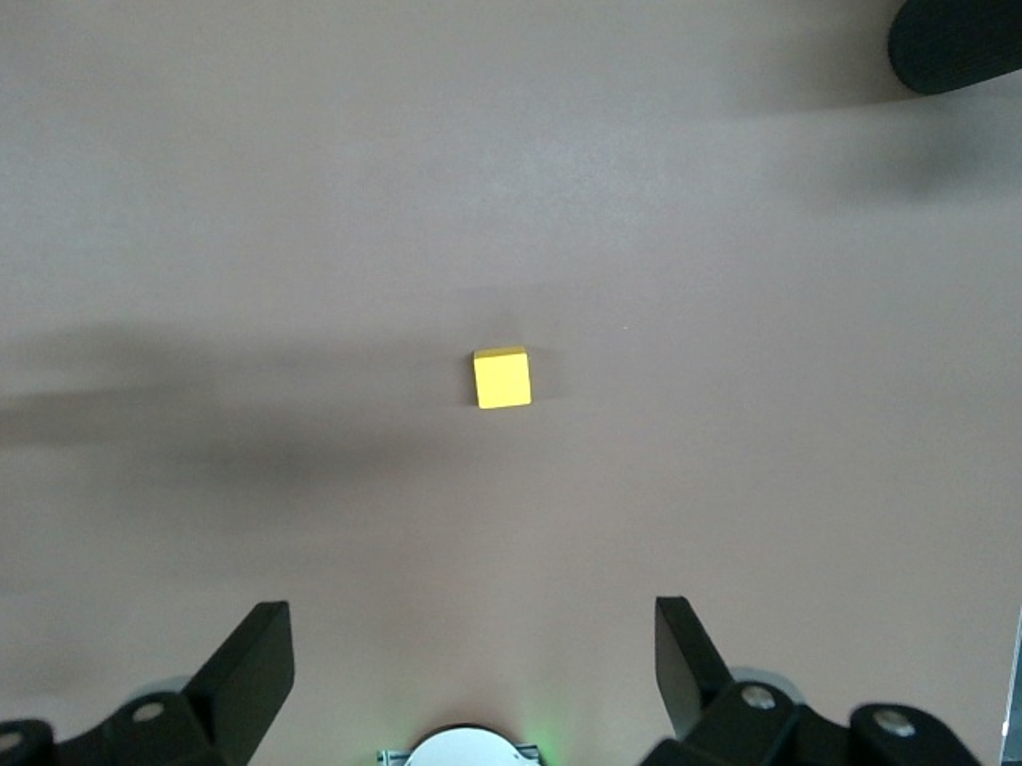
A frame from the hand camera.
block visible?
yep

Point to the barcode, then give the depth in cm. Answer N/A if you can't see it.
N/A

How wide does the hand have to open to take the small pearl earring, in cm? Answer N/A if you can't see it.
N/A

